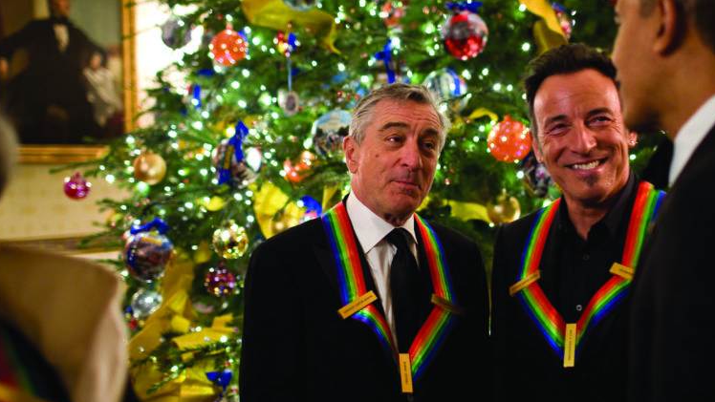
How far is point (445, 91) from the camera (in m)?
2.64
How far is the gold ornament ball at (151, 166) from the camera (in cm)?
303.9
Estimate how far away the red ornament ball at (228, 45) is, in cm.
294.5
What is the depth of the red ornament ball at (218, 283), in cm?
308.2
